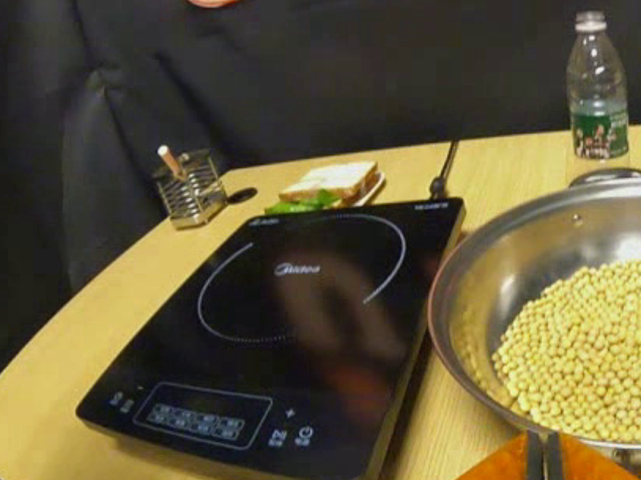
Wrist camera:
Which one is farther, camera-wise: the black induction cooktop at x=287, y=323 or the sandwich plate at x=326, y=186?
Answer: The sandwich plate
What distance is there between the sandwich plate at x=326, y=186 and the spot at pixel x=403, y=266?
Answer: Approximately 24.4 centimetres
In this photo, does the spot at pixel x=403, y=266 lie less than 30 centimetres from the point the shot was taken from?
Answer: No
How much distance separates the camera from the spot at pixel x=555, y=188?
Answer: Approximately 51.0 centimetres
